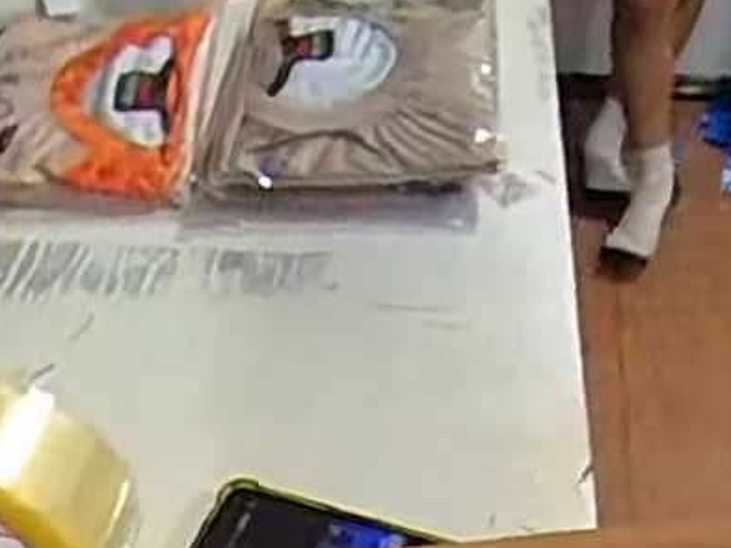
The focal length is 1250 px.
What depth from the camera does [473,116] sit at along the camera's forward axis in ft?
2.54

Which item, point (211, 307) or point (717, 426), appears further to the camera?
point (717, 426)

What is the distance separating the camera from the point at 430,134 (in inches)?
30.27

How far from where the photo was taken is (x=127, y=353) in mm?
696

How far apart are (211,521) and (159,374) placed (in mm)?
115

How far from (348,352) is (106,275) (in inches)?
6.71

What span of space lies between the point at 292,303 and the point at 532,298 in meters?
0.14

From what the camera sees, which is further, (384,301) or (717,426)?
(717,426)

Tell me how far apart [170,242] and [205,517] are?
21.3cm

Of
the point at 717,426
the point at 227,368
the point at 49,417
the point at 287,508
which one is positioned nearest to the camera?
the point at 49,417

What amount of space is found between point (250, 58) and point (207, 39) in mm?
39

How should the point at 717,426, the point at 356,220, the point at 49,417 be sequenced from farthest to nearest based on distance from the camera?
the point at 717,426 > the point at 356,220 > the point at 49,417

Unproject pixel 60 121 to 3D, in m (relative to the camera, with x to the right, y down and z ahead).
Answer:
(-0.204, -0.102, 0.824)

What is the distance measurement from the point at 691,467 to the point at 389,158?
140.5 cm

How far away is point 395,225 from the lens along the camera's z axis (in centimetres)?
75.4

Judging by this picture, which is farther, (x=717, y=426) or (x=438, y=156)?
(x=717, y=426)

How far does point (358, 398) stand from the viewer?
2.175 feet

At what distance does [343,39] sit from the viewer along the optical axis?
2.779ft

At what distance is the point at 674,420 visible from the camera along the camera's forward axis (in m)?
1.98

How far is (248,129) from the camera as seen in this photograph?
76.9cm

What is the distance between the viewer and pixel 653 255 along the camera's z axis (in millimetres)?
1866

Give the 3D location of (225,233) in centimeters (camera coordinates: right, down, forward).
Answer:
(-8.5, -2.5, 75.7)

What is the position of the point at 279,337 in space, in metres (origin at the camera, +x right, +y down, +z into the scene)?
(-0.049, 0.036, 0.702)
